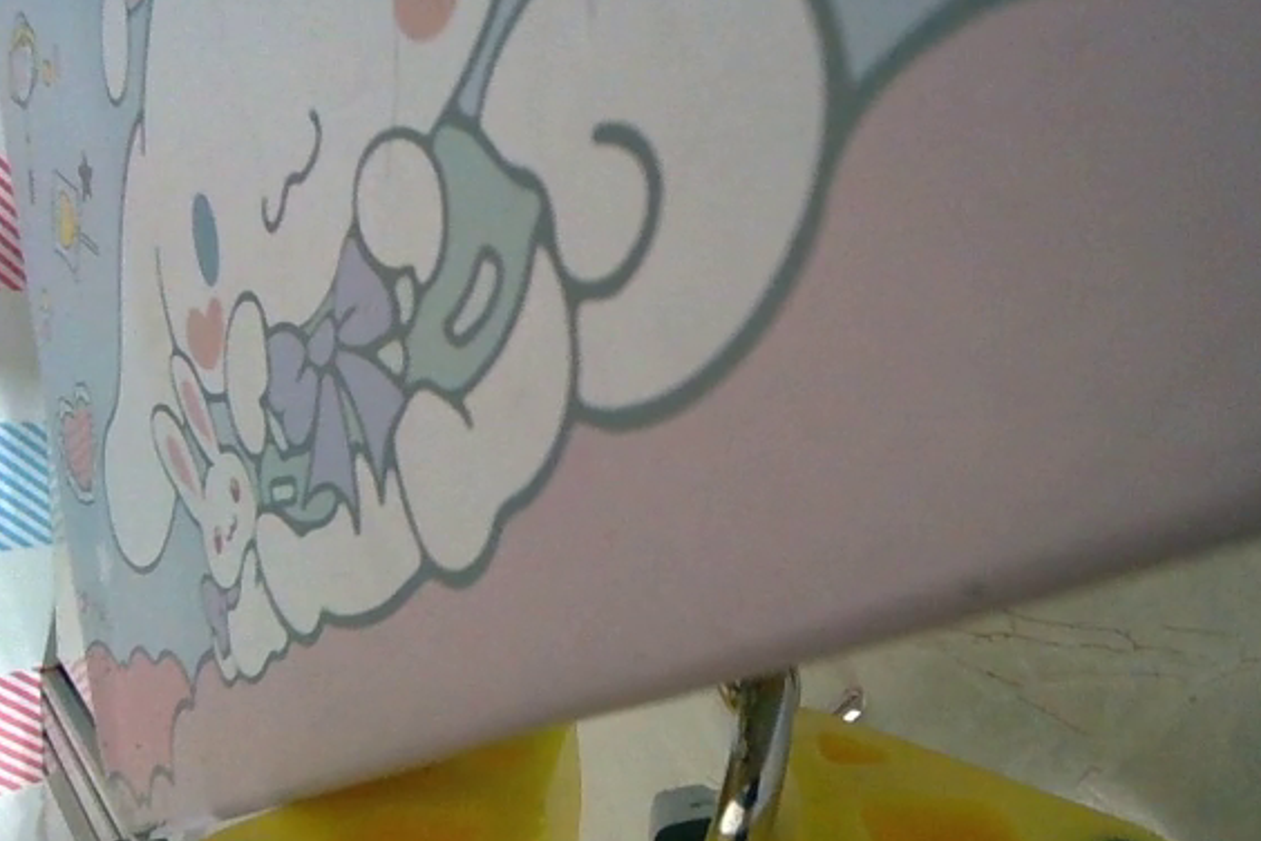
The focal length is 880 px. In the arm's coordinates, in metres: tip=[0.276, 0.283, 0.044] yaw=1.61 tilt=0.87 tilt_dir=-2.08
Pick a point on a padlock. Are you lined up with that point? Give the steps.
Padlock: pixel (741, 815)
Spot straight below the gripper: (857, 663)
Offset right in the picture ≈ 0.014 m, after correcting for the viewing angle (in raw pixels, the point is left of the landing spot)
Offset up in the picture ≈ -0.002 m
Picture right, in the arm's axes = (cos(yaw), sin(yaw)) = (cos(1.61), sin(1.61)) = (-0.039, 0.999)
Picture up, in the arm's axes = (-sin(yaw), cos(yaw)) = (-0.999, -0.039)
Move = offset right × picture right + offset up × picture up = 0.014 × (-0.039, 0.999) + (-0.002) × (-0.999, -0.039) = (0.001, 0.014) m
Target = tip + move = (0.276, 0.283) + (0.001, 0.014) = (0.277, 0.297) m
Length of the move = √(0.001² + 0.014²) = 0.014 m
Lined up (within 0.02 m)? 0.014 < 0.02, so yes
